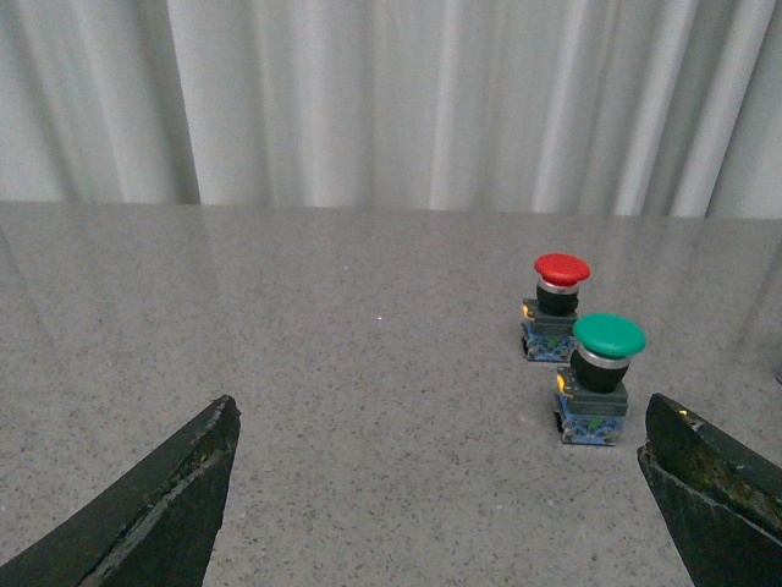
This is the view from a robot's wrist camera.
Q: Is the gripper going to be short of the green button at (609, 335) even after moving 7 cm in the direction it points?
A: yes
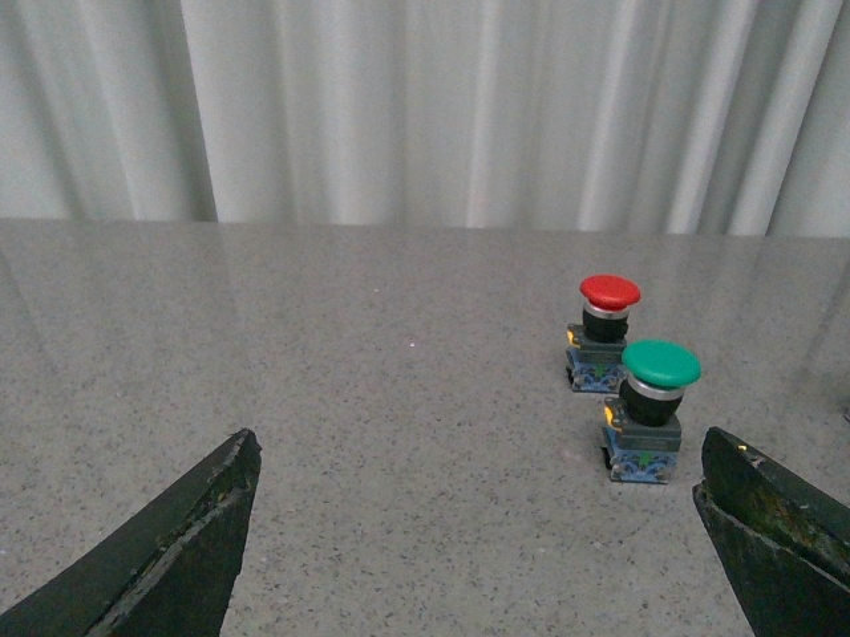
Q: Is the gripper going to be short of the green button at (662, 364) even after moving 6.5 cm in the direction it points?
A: yes
